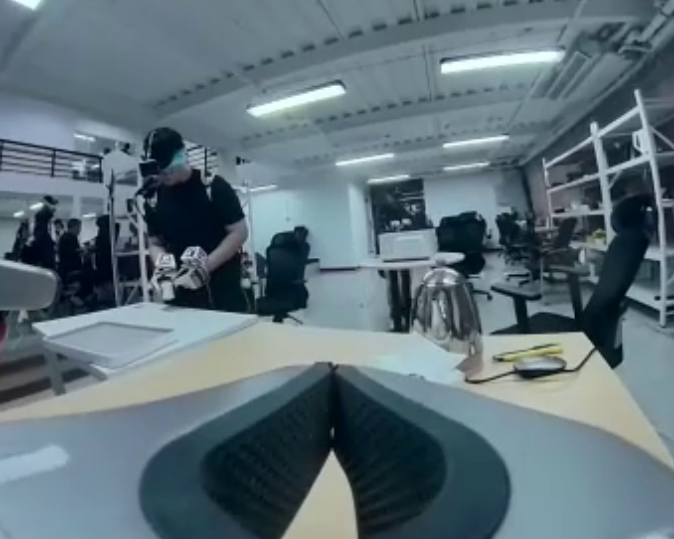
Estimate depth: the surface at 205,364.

0.726 m.

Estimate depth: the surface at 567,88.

2.703 m.

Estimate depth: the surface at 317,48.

2.347 m.

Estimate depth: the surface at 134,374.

0.653 m.

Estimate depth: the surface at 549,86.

2.849 m.

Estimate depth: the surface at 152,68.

2.317 m.

